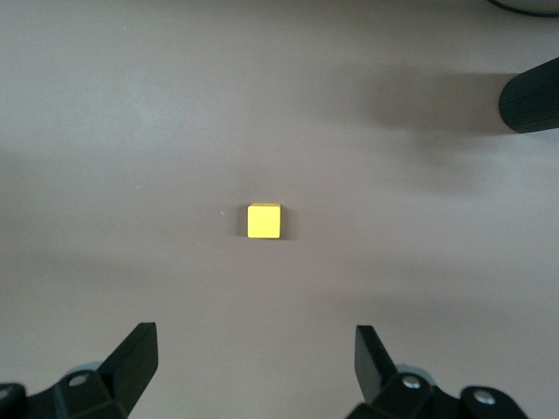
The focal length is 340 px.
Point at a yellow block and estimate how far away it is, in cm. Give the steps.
Location: (265, 216)
Endpoints: (264, 203), (264, 237)
Span in the image = 237 − 203 = 34 px
True span ≈ 5.3 cm
Depth = focal length × true span / span in the image = 340 × 5.3 / 34 = 53.0 cm
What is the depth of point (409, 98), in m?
0.545
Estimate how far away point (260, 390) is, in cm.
61.0
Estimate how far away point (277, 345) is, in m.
0.599
